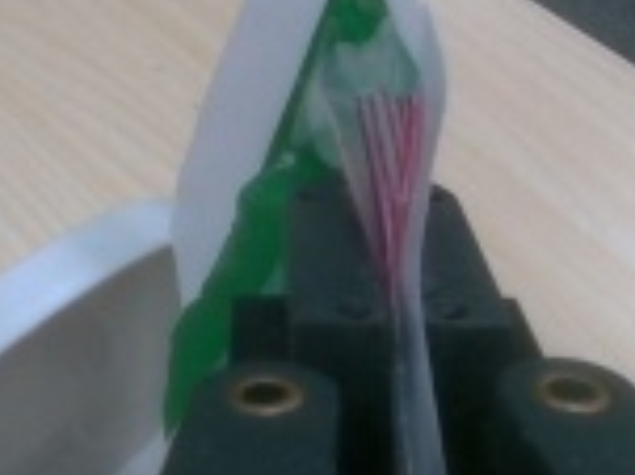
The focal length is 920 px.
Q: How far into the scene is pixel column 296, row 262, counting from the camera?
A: Depth: 0.090 m.
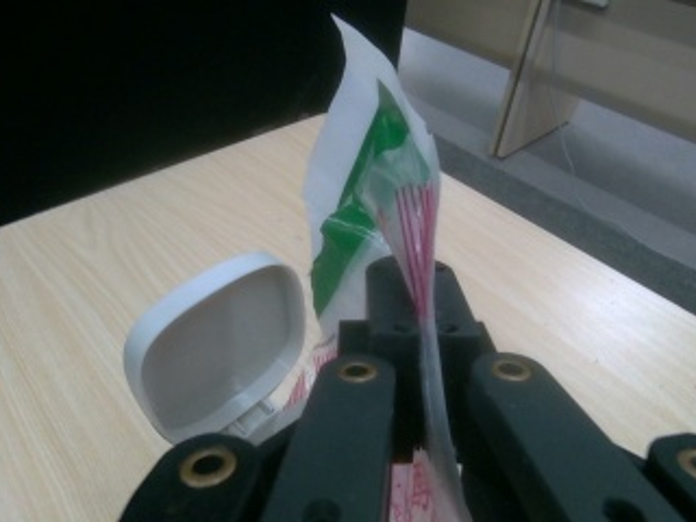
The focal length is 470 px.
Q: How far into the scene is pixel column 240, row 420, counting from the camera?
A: Depth: 0.210 m.
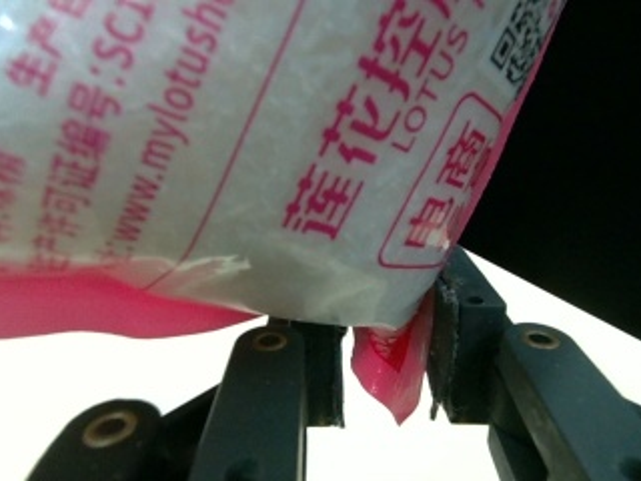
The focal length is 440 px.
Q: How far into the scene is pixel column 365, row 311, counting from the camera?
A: Depth: 0.073 m.
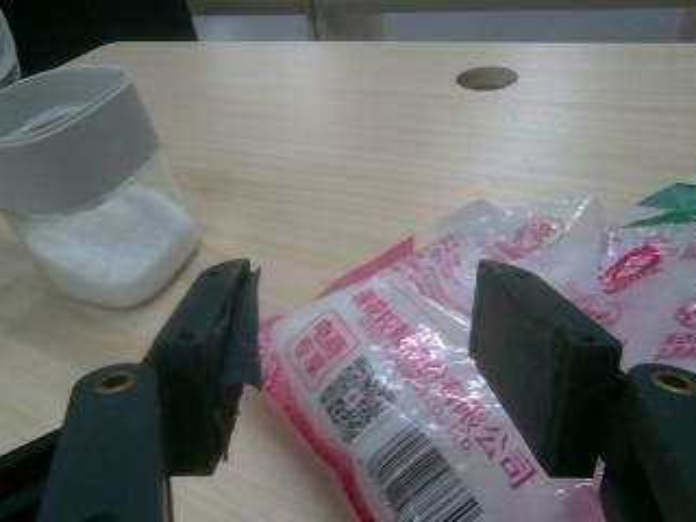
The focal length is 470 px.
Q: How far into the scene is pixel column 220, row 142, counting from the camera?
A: Depth: 0.380 m.
